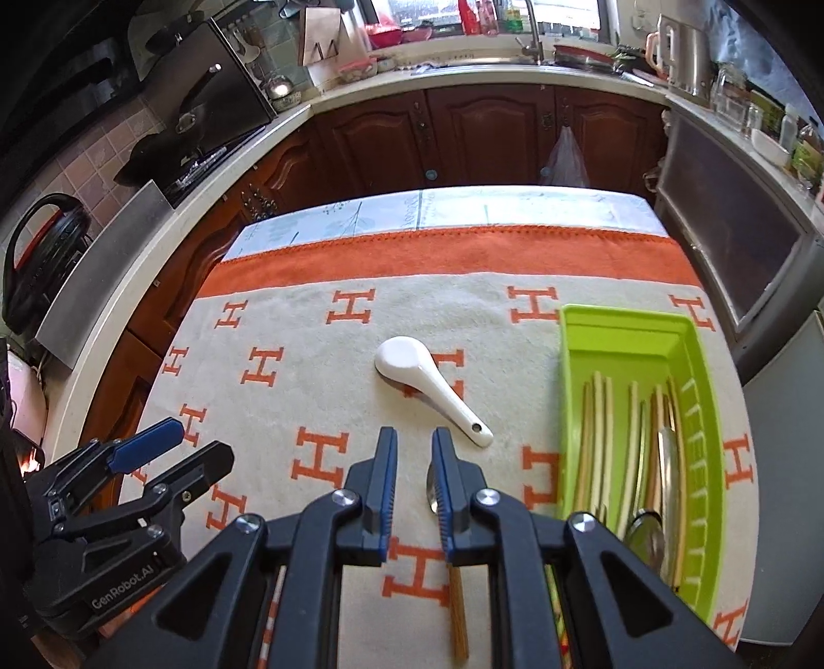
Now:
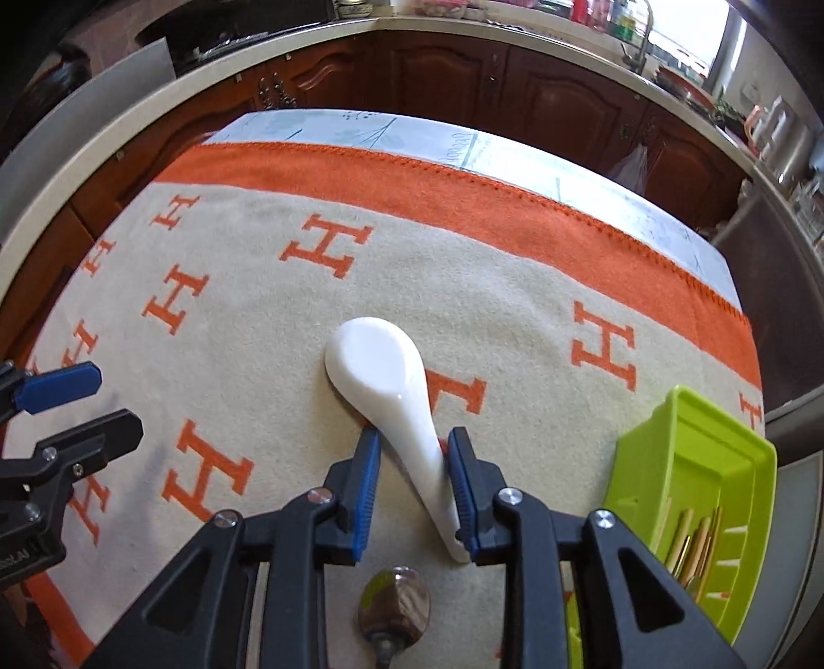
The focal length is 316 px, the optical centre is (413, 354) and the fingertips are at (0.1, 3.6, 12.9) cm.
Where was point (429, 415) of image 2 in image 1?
[439, 374]
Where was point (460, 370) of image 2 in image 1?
[447, 348]
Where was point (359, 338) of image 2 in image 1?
[390, 349]
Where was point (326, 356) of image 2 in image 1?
[376, 364]
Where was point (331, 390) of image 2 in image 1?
[383, 379]
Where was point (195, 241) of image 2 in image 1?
[261, 329]
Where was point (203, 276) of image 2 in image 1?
[279, 348]
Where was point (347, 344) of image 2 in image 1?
[385, 354]
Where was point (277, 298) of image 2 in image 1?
[334, 344]
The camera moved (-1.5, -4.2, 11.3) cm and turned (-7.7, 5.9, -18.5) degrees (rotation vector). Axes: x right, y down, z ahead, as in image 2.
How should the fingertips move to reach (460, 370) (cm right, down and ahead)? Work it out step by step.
In image 1: (447, 348)
Lens distortion: small
With the camera's turn undone = (447, 348) rotated by (7.7, -5.9, 18.5) degrees = (422, 312)
Parallax in y = 312 − 370 = -58 px
Pixels from centre = 312 − 354 = -42 px
Depth = (focal length × move down − pixels from centre × move ahead) / parallax = (316 × (-4.2) − (-42) × 11.3) / (-58) = (-1327.2 − (-474.6)) / (-58) = -852.6 / (-58) = 14.7 cm
Right of the camera = (x − centre x) × depth / focal length = (460 − 413) × 14.7 / 316 = 2.2 cm
Down from the camera = (y − centre y) × depth / focal length = (370 − 354) × 14.7 / 316 = 0.7 cm
From the fingertips = (right, down, depth) − fingertips = (2.2, 0.7, 14.7) − (0.1, 3.6, 12.9) = (2.1, -2.9, 1.8) cm
Would the fingertips close on that exact spot? no
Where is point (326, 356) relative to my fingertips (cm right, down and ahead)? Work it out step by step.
In image 1: (376, 364)
Lens distortion: small
With the camera's turn undone = (376, 364) rotated by (7.7, -5.9, 18.5) degrees = (348, 304)
Parallax in y = 304 − 356 = -52 px
Pixels from centre = 304 − 354 = -50 px
Depth = (focal length × move down − pixels from centre × move ahead) / parallax = (316 × (-4.2) − (-50) × 11.3) / (-52) = (-1327.2 − (-565)) / (-52) = -762.2 / (-52) = 14.7 cm
Right of the camera ≈ -4.2 cm
Down from the camera ≈ 0.1 cm
From the fingertips = (right, down, depth) − fingertips = (-4.2, 0.1, 14.7) − (0.1, 3.6, 12.9) = (-4.3, -3.5, 1.8) cm
Would the fingertips close on that exact spot? no
